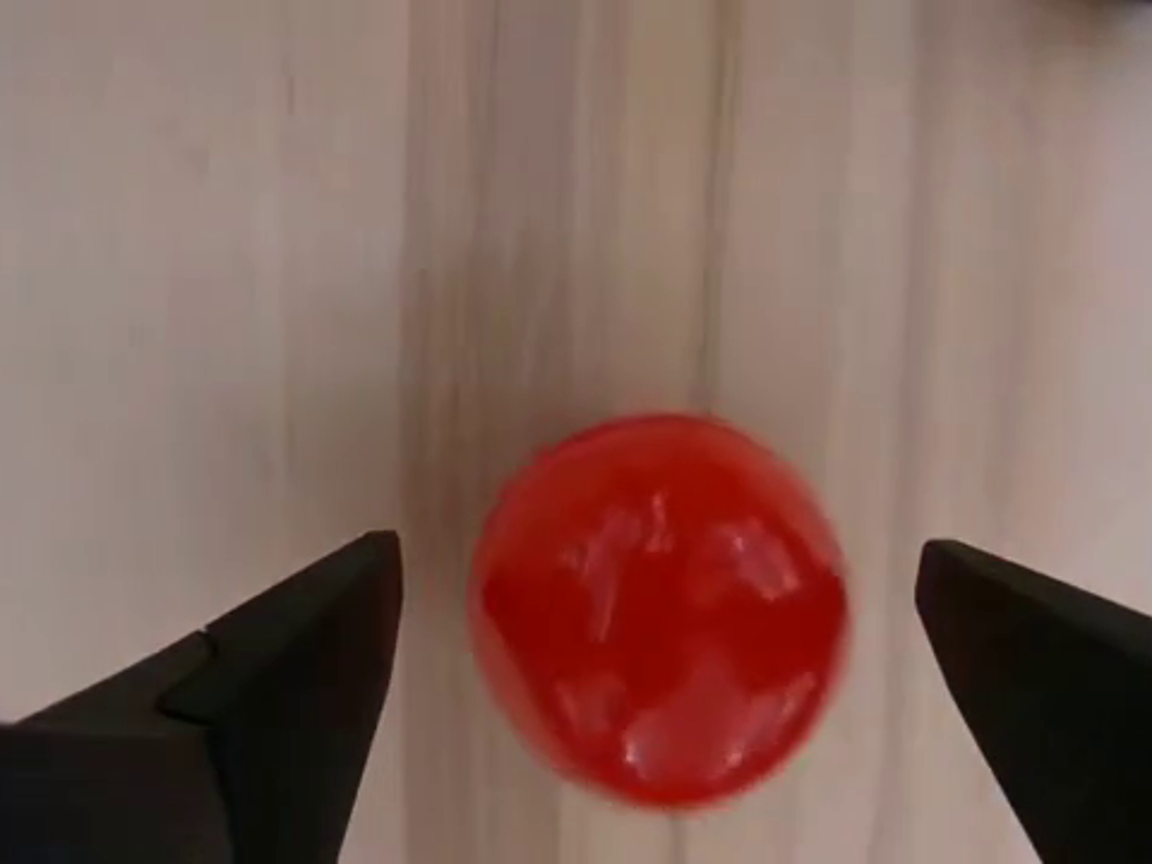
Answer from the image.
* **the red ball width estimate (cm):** 5.4
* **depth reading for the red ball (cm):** 10.0
